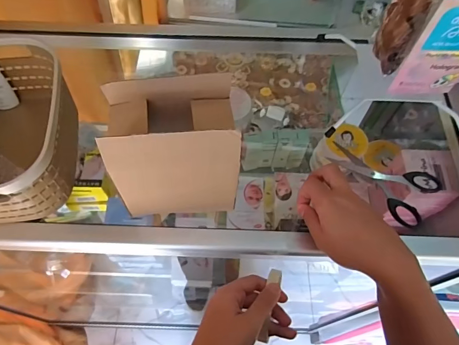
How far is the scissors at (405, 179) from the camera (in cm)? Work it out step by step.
Edges: (336, 141), (412, 228)
Real span parallel to the image plane ~ 15.7 cm
Span in pixels = sqrt((412 - 336)**2 + (228 - 141)**2) = 116 px
Focal length ~ 350 px
Depth = focal length * real span / span in pixels = 350 * 15.7 / 116 = 47.4 cm
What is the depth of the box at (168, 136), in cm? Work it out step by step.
Edges: (97, 144), (241, 144)
Real span parallel to the image plane ~ 16.1 cm
Span in pixels = 241 - 97 = 144 px
Depth = focal length * real span / span in pixels = 350 * 16.1 / 144 = 39.1 cm
